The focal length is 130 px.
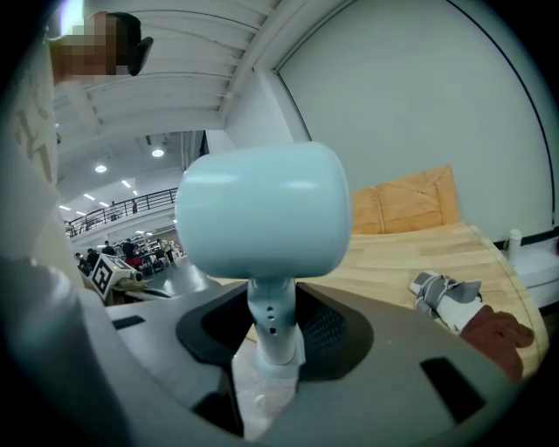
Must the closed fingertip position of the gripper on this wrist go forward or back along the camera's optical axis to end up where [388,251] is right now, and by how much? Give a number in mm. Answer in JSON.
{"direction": "forward", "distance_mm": 329}

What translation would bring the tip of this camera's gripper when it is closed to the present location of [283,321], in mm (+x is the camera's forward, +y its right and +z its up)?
(-31, 11, -16)

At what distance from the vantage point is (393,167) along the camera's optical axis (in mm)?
662

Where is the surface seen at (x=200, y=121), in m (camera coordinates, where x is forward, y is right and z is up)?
(1.614, -1.199, 1.514)

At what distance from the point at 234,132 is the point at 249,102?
1.822 feet

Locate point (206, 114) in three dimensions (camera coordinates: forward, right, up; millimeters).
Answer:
(1648, -1138, 1675)

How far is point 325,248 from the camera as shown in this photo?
0.054 meters

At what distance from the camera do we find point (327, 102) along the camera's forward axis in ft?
2.754

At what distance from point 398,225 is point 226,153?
833 mm

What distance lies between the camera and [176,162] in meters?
4.591

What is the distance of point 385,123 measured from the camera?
60.0 cm

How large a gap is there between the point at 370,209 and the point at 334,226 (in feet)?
2.608

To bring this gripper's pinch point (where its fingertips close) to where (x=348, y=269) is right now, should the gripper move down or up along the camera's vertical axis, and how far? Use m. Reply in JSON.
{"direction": "down", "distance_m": 0.136}

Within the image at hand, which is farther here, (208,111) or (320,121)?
(208,111)

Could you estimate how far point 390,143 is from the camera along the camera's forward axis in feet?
2.052

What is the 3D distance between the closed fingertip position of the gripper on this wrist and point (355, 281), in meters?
0.380

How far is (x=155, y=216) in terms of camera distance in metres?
4.354

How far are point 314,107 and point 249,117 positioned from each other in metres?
0.806

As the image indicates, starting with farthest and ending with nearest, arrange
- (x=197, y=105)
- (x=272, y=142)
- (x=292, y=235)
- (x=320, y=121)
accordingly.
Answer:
1. (x=197, y=105)
2. (x=272, y=142)
3. (x=320, y=121)
4. (x=292, y=235)

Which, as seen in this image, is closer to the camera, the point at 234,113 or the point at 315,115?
the point at 315,115

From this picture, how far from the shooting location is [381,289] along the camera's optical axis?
274mm

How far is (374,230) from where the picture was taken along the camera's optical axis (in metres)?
0.665

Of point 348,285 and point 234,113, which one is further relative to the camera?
point 234,113

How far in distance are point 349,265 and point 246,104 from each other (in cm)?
192.9

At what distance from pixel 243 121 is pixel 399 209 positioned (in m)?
1.870

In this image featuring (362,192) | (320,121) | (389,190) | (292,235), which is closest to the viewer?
(292,235)

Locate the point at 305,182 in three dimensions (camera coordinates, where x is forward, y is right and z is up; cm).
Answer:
(5.1, 1.1, 1.4)
